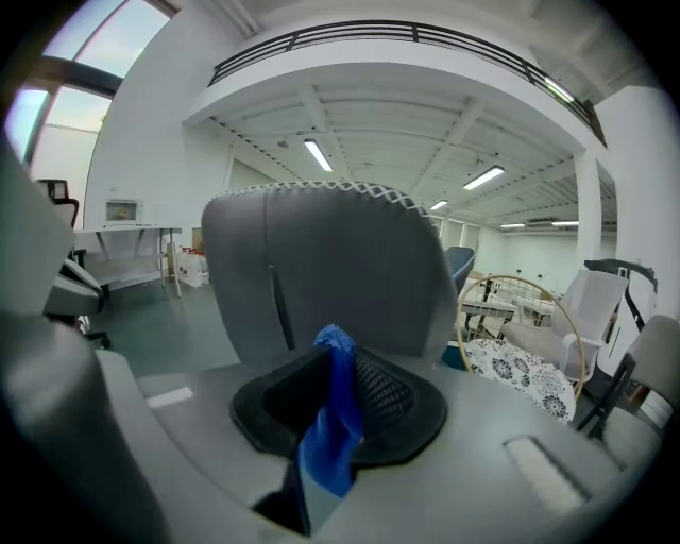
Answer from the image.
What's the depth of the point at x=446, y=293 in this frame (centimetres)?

13

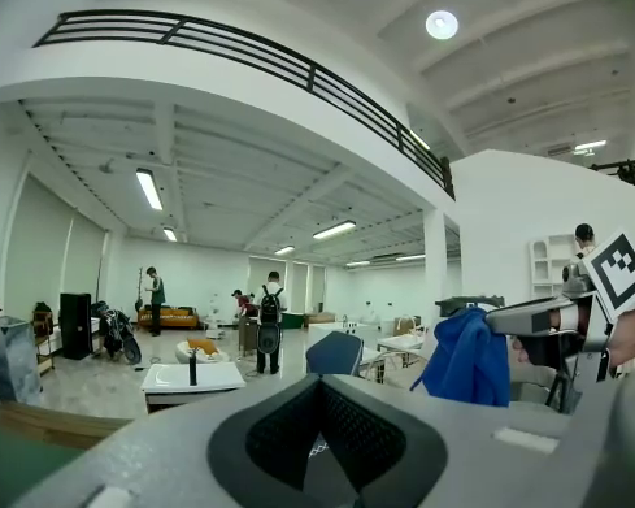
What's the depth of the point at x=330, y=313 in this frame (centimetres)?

579

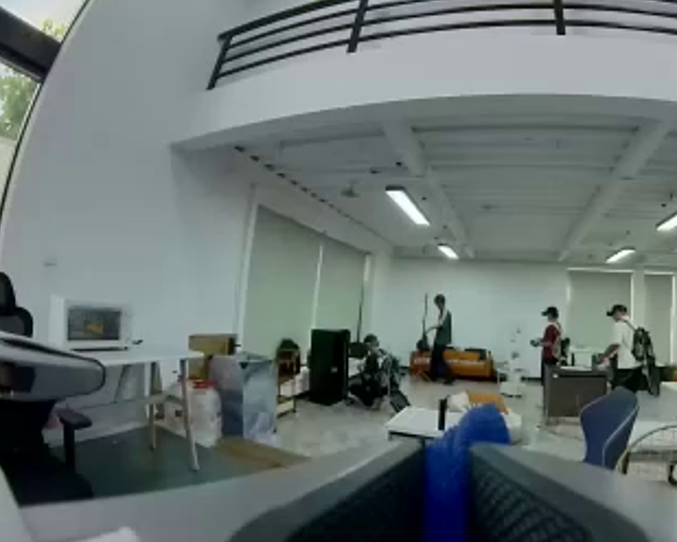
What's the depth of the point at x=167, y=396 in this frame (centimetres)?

218

